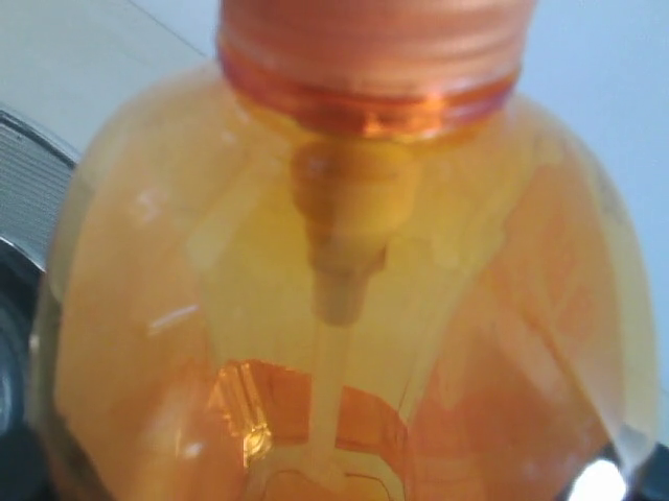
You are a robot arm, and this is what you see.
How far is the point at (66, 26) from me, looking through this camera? 38.6cm
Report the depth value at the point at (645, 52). 31.4cm
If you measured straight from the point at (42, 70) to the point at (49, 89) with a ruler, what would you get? 1.9cm
